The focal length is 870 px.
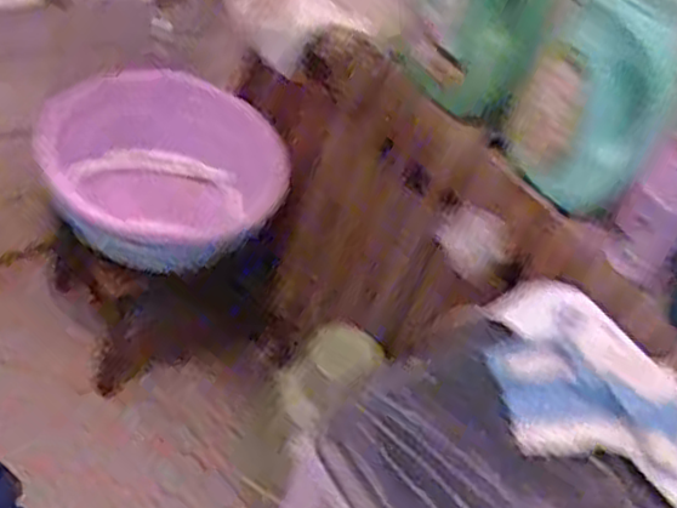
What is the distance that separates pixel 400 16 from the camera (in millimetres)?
1078

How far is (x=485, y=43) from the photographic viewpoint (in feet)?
3.303

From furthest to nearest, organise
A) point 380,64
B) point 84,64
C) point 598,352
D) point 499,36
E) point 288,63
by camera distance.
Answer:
point 84,64
point 288,63
point 380,64
point 499,36
point 598,352

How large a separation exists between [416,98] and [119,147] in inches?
23.66

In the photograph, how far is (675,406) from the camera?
2.715 ft

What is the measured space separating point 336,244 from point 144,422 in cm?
48.6

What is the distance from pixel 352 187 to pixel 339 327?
0.678 ft

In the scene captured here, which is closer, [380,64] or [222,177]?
[380,64]

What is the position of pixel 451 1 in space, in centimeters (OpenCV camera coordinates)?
(13.2, -29.4, 101.3)

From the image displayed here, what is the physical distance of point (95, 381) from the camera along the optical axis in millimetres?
1490

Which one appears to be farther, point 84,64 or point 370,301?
point 84,64

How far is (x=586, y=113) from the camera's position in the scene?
0.922m

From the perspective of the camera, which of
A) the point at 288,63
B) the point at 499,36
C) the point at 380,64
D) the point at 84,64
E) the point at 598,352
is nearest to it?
the point at 598,352

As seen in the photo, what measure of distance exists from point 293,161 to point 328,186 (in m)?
0.087

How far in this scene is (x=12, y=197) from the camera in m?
1.480

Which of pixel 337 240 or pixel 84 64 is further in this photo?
pixel 84 64

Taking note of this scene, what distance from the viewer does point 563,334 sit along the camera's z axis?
881 mm

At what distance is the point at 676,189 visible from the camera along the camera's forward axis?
88.4cm

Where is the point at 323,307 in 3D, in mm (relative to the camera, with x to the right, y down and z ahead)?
(-22, 79, 1294)

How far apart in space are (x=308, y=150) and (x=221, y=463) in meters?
0.538

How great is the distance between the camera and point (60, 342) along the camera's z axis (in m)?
1.487

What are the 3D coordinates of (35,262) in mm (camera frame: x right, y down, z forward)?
(-510, 14, 1487)

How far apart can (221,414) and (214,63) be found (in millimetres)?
556
